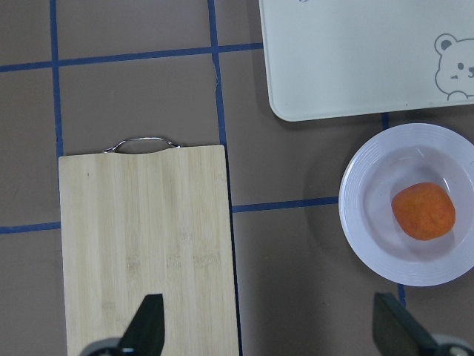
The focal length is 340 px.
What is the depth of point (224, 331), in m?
0.486
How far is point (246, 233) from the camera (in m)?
0.505
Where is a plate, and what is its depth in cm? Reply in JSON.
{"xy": [407, 155], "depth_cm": 49.0}
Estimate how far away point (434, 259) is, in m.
0.480
